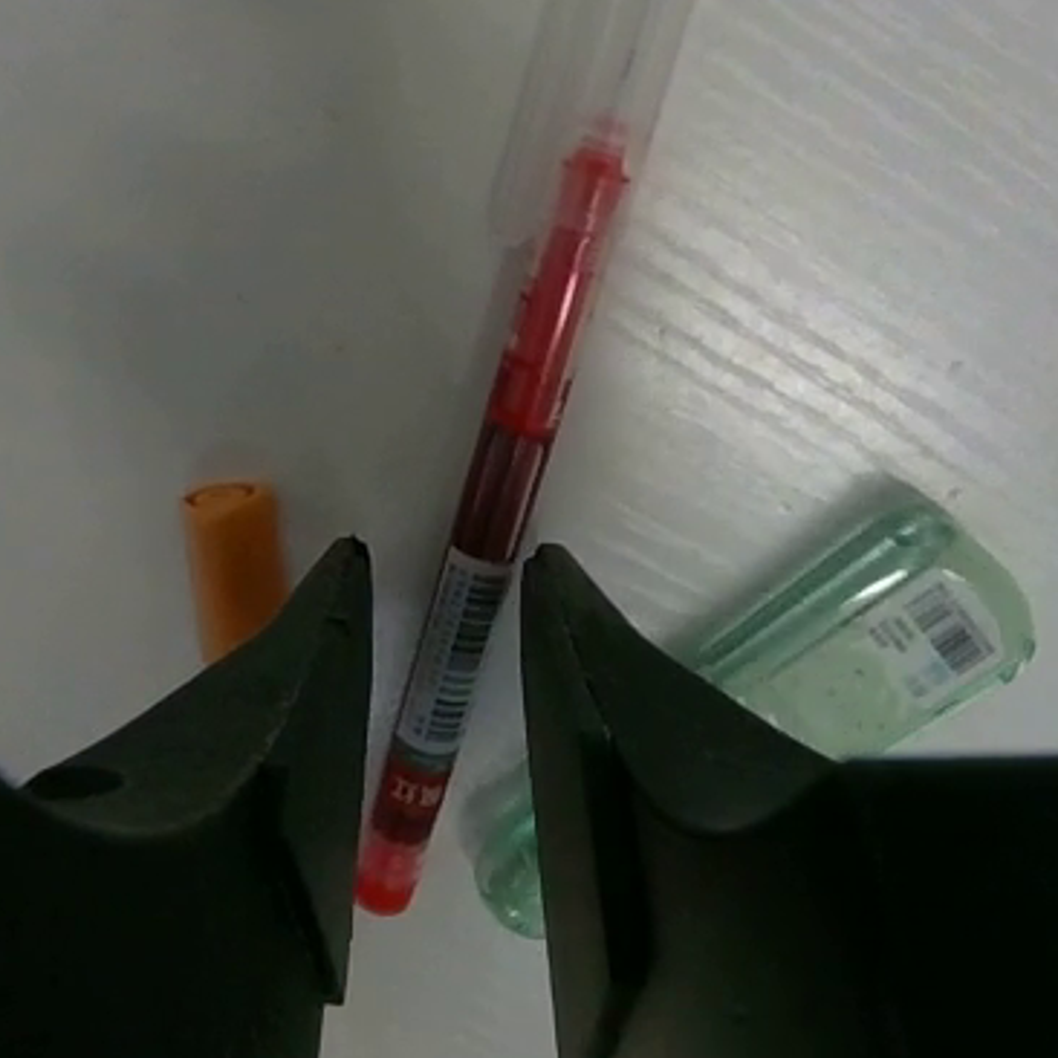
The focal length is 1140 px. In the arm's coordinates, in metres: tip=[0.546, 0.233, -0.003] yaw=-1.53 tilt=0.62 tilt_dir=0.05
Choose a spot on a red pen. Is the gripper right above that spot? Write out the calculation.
Red pen: pixel (518, 414)
Where the gripper would land: (445, 553)
Error right in the picture ≈ 0.010 m
Error up in the picture ≈ 0.020 m
Picture right, in the arm's axes = (cos(yaw), sin(yaw)) = (cos(-1.53), sin(-1.53)) = (0.041, -0.999)
Picture up, in the arm's axes = (-sin(yaw), cos(yaw)) = (0.999, 0.041)
Move = error right · picture right + error up · picture up = 0.010 · (0.041, -0.999) + 0.020 · (0.999, 0.041) = (0.020, -0.009) m
Target = tip + move = (0.546, 0.233) + (0.020, -0.009) = (0.566, 0.224) m
Length of the move = √(0.020² + (-0.009)²) = 0.022 m
Lined up (within 0.02 m)? 0.022 ≥ 0.02, so no
